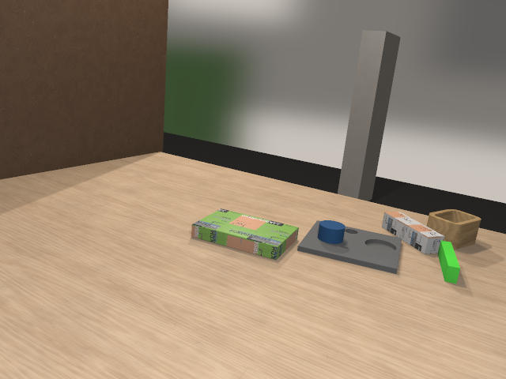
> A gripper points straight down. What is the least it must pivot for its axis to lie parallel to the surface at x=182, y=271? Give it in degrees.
90°.
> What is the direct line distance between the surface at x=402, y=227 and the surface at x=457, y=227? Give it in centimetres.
9 cm.
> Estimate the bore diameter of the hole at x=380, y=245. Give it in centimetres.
5 cm.
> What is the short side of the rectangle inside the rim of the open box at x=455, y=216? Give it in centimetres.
4 cm.
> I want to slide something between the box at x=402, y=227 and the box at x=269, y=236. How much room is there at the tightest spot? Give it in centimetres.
19 cm.
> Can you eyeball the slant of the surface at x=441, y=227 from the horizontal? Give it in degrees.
90°.
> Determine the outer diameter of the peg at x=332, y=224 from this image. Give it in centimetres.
4 cm.
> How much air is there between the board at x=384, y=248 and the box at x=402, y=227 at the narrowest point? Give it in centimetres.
1 cm.
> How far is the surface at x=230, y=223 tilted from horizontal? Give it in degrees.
0°.
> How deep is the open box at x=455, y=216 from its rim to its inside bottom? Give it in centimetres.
4 cm.
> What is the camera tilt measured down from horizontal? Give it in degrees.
16°.
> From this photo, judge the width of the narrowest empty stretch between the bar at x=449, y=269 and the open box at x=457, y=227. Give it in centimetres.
3 cm.
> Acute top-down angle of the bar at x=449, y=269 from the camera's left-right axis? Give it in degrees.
73°.
